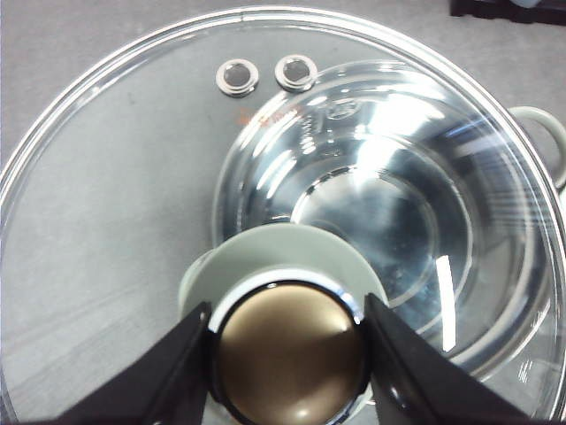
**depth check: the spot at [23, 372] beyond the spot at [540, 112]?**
Yes.

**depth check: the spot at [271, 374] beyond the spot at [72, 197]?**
No.

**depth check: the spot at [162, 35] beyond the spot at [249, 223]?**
No.

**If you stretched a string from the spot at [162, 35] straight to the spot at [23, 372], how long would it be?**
39.8 cm.

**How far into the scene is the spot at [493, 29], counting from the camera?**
46.9 cm.

